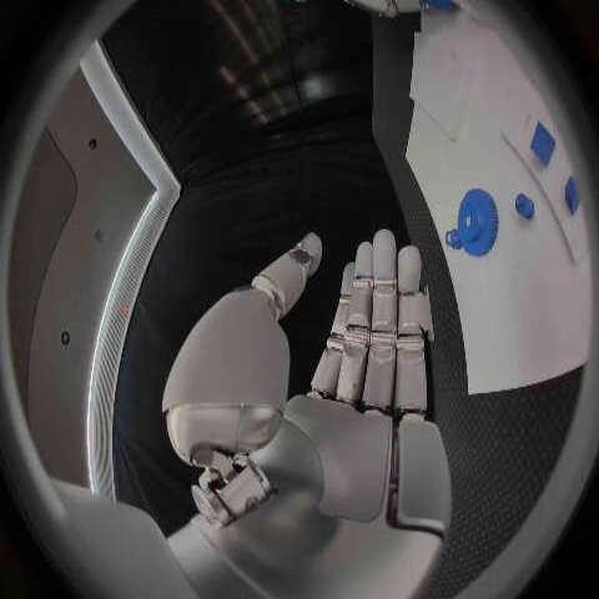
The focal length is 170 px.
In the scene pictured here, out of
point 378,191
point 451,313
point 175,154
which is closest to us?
point 451,313

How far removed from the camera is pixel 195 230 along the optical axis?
1045 millimetres

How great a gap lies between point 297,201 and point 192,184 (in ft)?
4.17

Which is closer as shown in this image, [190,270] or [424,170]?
[424,170]

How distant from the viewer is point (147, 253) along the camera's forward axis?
3.620 feet

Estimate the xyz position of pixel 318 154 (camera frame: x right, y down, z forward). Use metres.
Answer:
(0.118, -0.781, 0.987)

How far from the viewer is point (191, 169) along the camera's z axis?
1.23 meters

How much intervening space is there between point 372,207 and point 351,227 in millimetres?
150

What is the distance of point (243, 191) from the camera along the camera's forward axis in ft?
3.43

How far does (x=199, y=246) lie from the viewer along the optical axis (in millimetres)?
964

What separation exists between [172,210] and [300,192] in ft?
4.24

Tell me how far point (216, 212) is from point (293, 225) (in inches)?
24.35

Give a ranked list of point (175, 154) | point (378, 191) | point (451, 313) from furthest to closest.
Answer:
point (175, 154) → point (378, 191) → point (451, 313)

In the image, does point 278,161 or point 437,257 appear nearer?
point 437,257

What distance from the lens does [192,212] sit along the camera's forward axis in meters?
1.15

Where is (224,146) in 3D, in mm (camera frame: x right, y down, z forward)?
(-622, -997, 1100)

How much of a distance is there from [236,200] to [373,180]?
33.73 inches

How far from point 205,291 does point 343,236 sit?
2.323 feet

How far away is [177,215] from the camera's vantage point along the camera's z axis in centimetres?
122.3

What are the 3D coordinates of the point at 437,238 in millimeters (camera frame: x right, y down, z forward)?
(224, -81, 223)

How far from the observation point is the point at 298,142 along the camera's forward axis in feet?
3.44

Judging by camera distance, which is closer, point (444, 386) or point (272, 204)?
point (444, 386)

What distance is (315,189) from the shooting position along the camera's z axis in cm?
87.1
